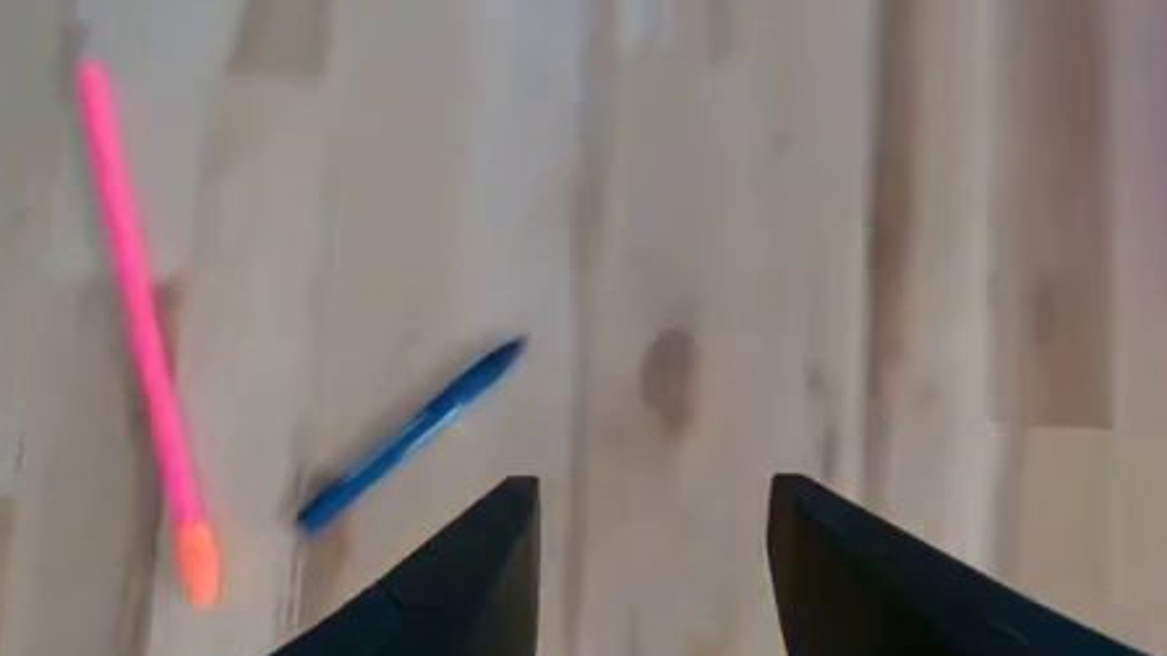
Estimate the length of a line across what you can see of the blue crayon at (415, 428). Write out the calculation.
True size ~ 9.2 cm
Endpoints: (297, 527), (524, 338)
Size in the image = sqrt((524 - 297)**2 + (527 - 338)**2) = 295 px
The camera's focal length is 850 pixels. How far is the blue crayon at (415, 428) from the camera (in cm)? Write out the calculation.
Distance from the camera = focal length * true size / size in the image = 850 * 9.2 / 295 = 26.5 cm
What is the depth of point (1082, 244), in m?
0.293
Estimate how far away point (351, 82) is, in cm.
27.8
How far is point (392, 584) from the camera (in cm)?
7.4
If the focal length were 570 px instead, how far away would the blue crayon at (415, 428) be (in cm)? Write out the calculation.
Distance from the camera = focal length * true size / size in the image = 570 * 9.2 / 295 = 17.8 cm
